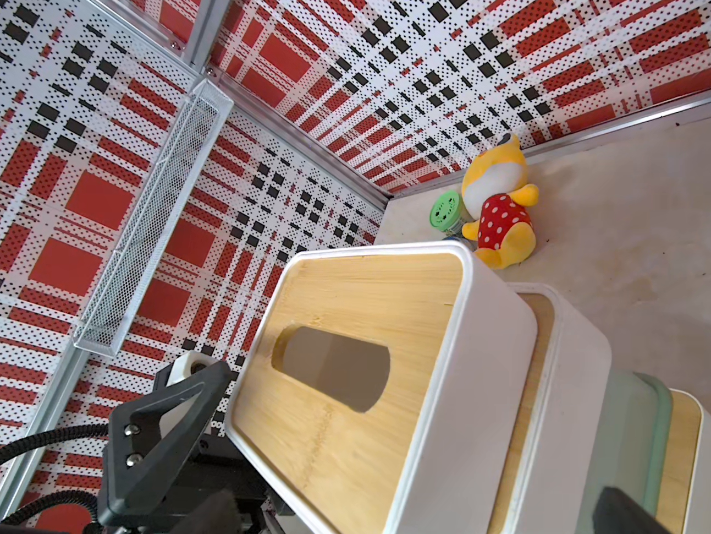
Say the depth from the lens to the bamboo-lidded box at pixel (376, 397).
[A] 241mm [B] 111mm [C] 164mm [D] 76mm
C

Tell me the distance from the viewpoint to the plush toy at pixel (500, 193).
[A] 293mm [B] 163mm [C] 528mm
C

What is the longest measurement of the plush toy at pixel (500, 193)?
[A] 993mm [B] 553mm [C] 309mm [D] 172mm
D

